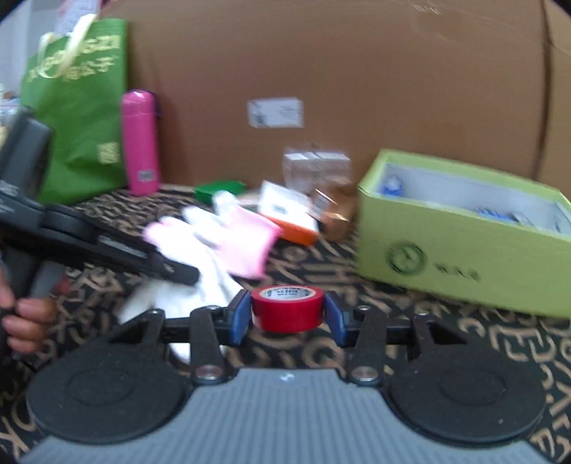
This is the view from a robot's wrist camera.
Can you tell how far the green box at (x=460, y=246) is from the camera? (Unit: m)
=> I'd say 0.187 m.
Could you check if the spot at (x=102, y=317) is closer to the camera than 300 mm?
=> yes
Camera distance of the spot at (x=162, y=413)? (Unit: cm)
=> Close to 4.0 cm.
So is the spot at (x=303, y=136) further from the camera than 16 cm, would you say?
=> yes
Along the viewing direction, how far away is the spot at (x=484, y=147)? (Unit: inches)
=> The depth is 10.6 in.
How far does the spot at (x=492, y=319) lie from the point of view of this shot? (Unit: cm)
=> Around 18.5 cm.
